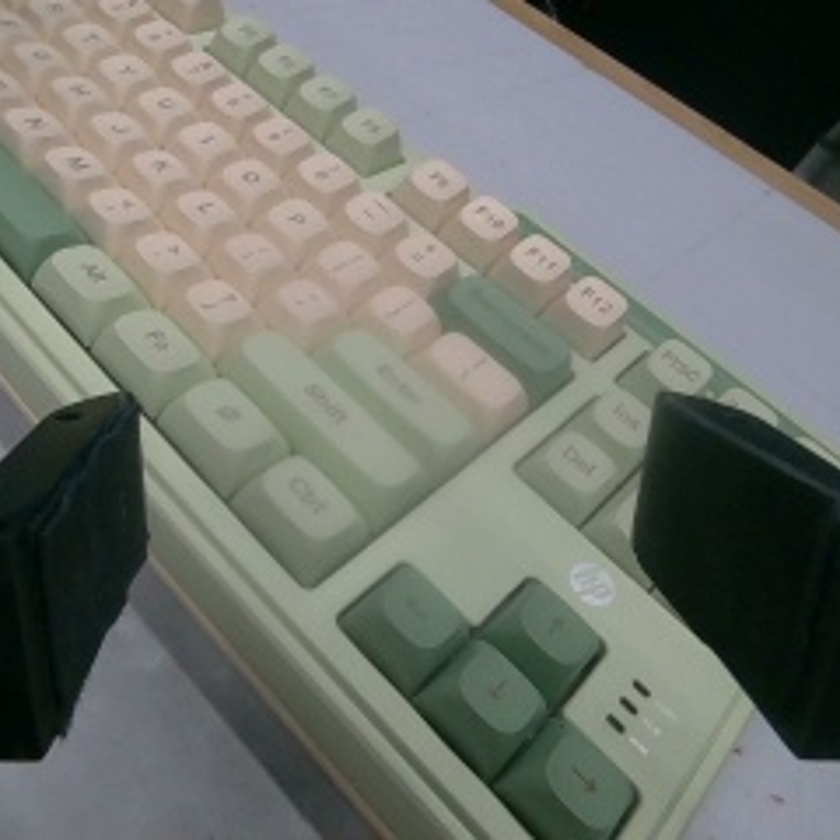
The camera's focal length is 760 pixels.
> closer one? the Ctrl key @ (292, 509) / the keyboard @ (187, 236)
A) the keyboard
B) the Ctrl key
B) the Ctrl key
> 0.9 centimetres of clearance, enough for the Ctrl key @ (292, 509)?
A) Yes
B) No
B) No
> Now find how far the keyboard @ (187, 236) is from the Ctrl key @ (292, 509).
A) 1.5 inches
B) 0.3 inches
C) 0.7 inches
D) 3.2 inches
D) 3.2 inches
